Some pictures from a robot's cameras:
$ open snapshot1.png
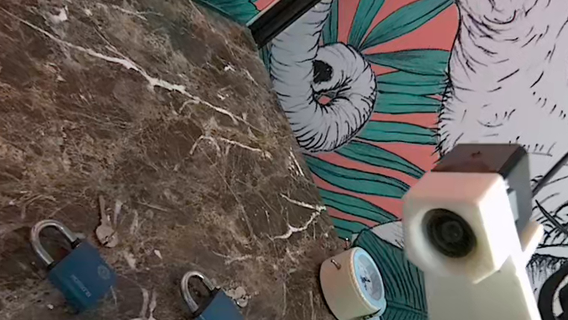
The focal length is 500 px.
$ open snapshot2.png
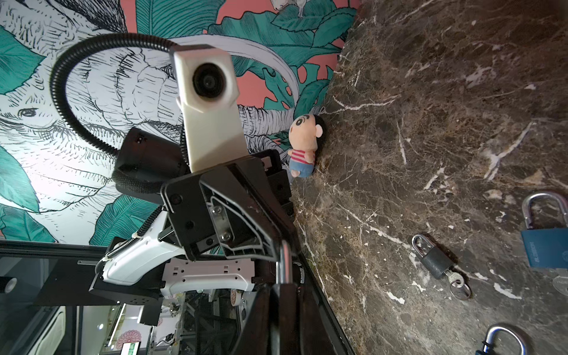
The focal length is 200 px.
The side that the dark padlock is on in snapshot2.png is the right.
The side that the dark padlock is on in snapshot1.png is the left.
